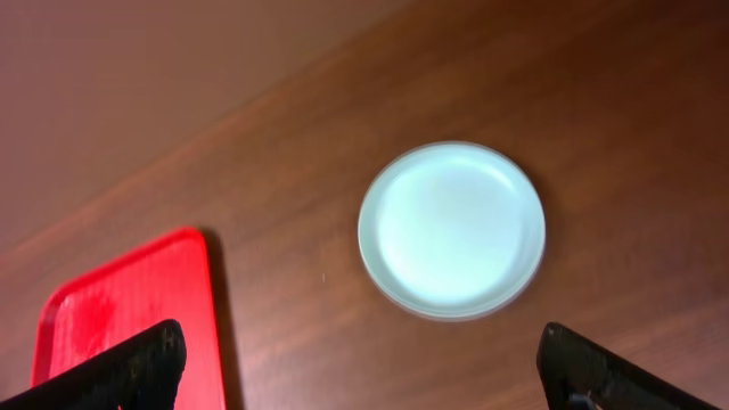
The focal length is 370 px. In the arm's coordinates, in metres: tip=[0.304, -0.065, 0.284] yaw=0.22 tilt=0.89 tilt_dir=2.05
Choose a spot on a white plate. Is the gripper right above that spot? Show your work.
White plate: pixel (451, 214)
Going straight down, the gripper lands at: (454, 360)
Gap right in the picture ≈ 0.010 m
Gap up in the picture ≈ 0.145 m
Picture right, in the arm's axes = (cos(yaw), sin(yaw)) = (cos(0.22), sin(0.22)) = (0.976, 0.218)
Picture up, in the arm's axes = (-sin(yaw), cos(yaw)) = (-0.218, 0.976)
Move = gap right × picture right + gap up × picture up = 0.010 × (0.976, 0.218) + 0.145 × (-0.218, 0.976) = (-0.022, 0.144) m
Goal = tip + move = (0.304, -0.065) + (-0.022, 0.144) = (0.282, 0.079) m
Length of the move = √((-0.022)² + 0.144²) = 0.146 m
Lined up (within 0.02 m)? 0.146 ≥ 0.02, so no
